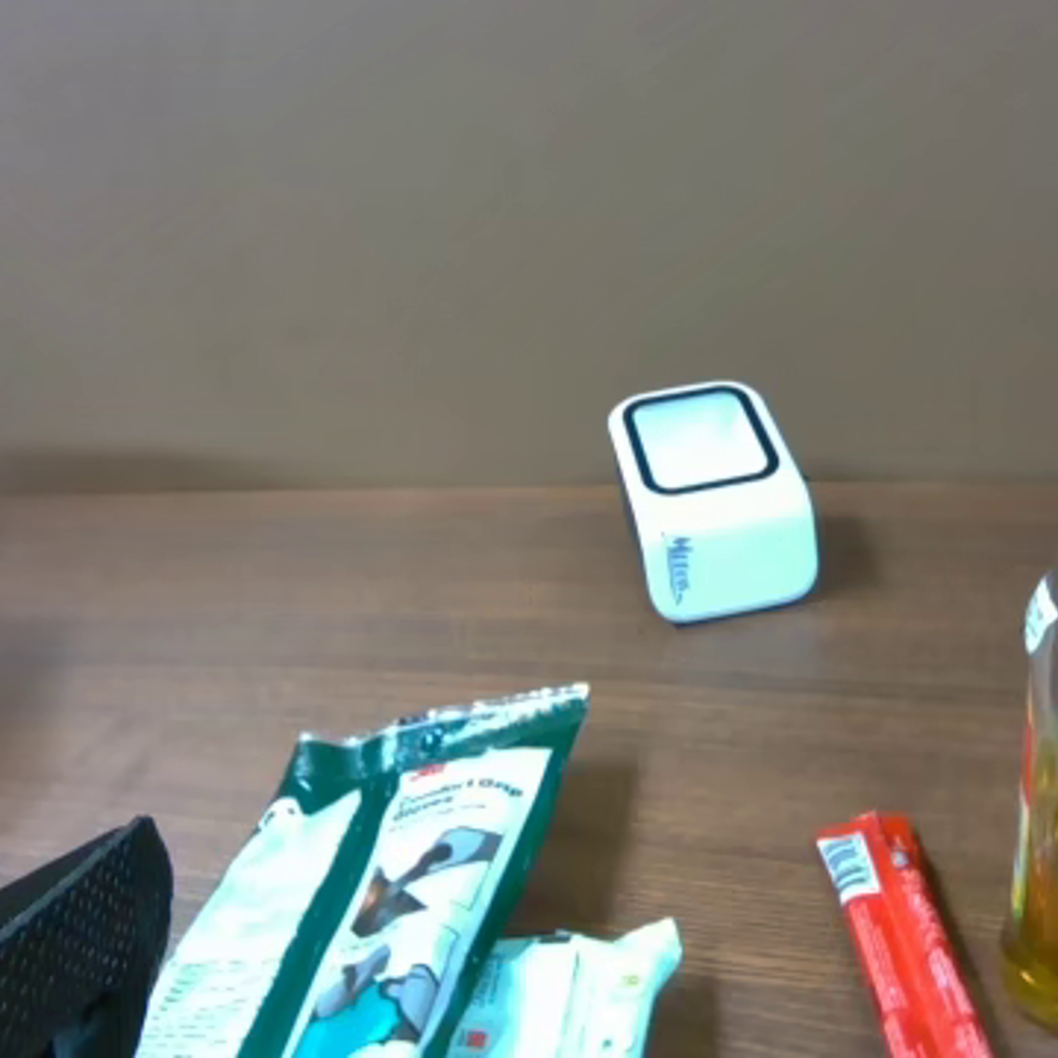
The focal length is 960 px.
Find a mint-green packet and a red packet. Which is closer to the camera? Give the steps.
Mint-green packet: pixel (327, 959), depth ≈ 29.2 cm
Red packet: pixel (868, 847), depth ≈ 32.2 cm
Depths: 29.2 < 32.2
Closer: mint-green packet
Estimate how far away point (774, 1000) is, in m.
0.288
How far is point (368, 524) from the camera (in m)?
0.663
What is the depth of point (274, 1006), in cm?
28.5
